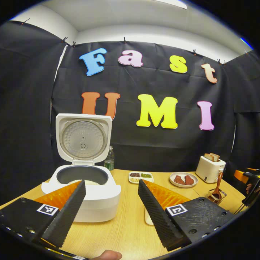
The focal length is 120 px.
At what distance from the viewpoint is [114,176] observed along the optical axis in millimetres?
651

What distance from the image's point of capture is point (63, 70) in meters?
0.77

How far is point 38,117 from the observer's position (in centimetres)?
64.2

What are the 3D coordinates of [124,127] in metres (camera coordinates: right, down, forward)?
(-0.041, -0.020, 0.849)

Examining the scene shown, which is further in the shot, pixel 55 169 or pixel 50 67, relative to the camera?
pixel 55 169

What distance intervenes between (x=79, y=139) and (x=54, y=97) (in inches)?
24.55

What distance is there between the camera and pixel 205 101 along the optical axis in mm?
817

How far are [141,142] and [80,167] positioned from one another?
1.687 ft

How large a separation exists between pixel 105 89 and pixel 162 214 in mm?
909

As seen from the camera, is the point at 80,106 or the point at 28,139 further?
the point at 80,106

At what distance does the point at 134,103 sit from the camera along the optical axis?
0.84 m

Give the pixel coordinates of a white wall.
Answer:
(160, 36)

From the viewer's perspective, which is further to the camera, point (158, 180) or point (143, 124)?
point (143, 124)

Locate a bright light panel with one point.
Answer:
(173, 2)

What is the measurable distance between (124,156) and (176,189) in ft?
1.57

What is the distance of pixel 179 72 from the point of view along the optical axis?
2.684 feet

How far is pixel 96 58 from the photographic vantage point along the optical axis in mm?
805

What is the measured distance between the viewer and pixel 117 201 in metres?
0.26

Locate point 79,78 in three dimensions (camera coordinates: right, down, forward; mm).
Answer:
(-411, -498, 815)
